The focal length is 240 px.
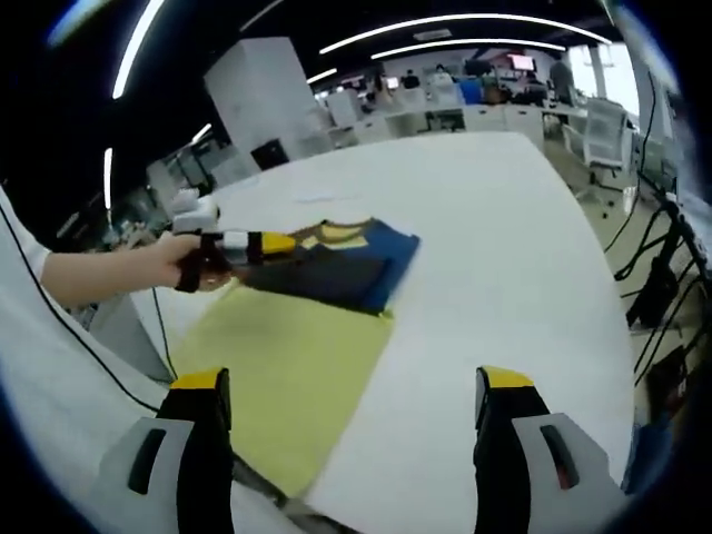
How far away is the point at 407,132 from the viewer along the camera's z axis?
8.421 feet

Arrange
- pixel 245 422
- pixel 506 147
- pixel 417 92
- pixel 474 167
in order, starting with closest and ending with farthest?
pixel 245 422 < pixel 474 167 < pixel 506 147 < pixel 417 92

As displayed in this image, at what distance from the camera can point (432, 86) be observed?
66.98 inches

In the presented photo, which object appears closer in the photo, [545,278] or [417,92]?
[545,278]

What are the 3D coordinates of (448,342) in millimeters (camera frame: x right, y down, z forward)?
(103, 79, 230)

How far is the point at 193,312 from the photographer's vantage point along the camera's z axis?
1.448ft

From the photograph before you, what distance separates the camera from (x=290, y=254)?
1.106 ft

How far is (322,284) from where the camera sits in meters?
0.357

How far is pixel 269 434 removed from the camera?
20.3 cm

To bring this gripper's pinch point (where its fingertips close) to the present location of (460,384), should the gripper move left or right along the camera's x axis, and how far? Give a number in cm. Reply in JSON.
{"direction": "right", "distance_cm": 9.2}

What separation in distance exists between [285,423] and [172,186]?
276.64 inches

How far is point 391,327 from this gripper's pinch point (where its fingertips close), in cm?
14.7

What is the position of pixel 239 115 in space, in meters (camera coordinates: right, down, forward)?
(-1.635, -2.222, 2.608)

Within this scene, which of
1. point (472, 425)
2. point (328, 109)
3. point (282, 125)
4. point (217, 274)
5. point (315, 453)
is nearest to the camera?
point (472, 425)

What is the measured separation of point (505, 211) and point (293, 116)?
3362 mm

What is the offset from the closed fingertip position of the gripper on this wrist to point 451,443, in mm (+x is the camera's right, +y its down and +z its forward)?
(75, 97, 23)

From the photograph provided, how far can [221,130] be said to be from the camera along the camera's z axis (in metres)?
2.828

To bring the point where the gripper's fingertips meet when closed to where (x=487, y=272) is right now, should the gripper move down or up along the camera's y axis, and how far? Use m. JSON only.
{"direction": "up", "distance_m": 0.050}

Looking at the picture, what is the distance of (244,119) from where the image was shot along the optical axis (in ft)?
8.680

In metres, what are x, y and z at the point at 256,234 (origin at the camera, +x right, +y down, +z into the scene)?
(-0.132, -0.047, 0.304)

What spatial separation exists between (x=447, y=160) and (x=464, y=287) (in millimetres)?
501

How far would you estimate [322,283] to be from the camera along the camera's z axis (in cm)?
35.9

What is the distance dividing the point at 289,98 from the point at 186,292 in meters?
3.527

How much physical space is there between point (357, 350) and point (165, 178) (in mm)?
7036

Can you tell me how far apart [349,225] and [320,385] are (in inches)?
12.78

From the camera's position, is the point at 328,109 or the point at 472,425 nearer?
the point at 472,425

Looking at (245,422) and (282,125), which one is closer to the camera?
(245,422)
